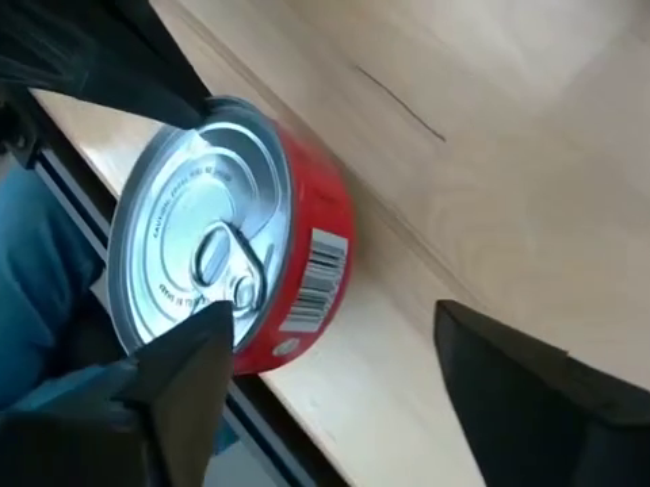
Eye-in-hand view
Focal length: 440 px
For this image, is the red tin near [236, 264] less than 0.05 metres away from the camera?
Answer:
no
distance from camera to point [642, 342]? Roughly is fine.
Answer:
roughly 0.13 metres
For this image, determine the depth of point [394, 152]. Roughly is fine.
Answer:
roughly 0.15 metres
How far off is the red tin near [236, 264] from point [60, 79]? Roughly is fine.
Answer:
roughly 0.08 metres
If I'm looking through this camera, how far away is point [60, 79]? Roughly is fine.
Answer:
roughly 0.13 metres
By what amount is point [405, 338] deeper than point [516, 158]? Roughly is fine.
Answer:
roughly 0.03 metres
How much distance separates the camera from point [455, 160]? Roughly is fine.
Answer:
roughly 0.14 metres
If I'm looking through this camera, how far away is point [420, 226]? Roughly is fine.
Answer:
roughly 0.15 metres
